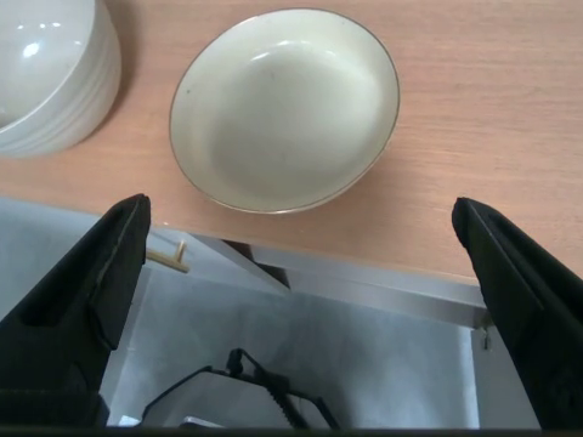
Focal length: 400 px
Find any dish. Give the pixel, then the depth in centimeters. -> (283, 103), 28.1 centimeters
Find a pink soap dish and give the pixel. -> I don't see a pink soap dish.
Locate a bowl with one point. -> (4, 73)
